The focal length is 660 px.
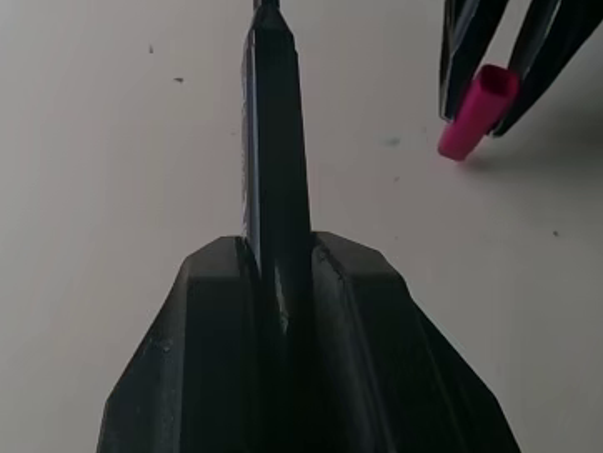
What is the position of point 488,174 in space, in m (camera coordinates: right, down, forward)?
(0.053, -0.015, 0.198)

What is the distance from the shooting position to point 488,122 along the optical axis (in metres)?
0.185

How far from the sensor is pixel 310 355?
0.080 m

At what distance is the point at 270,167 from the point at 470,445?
46 mm

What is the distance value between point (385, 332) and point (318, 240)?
0.023 metres

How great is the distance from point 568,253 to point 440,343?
0.128 m

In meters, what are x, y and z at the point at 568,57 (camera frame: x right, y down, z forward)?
(0.070, -0.045, 0.181)

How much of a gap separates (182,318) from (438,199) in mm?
136

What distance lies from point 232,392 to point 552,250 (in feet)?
0.473

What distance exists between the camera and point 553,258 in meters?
0.186

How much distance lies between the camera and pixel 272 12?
11.0 centimetres

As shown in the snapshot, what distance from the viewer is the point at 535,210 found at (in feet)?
0.630

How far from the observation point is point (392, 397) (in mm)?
63

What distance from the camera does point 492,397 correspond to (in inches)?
2.69

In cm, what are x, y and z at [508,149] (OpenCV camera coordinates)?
(6.0, -2.3, 20.2)

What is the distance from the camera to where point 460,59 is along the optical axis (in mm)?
184

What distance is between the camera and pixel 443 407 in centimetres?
6.4
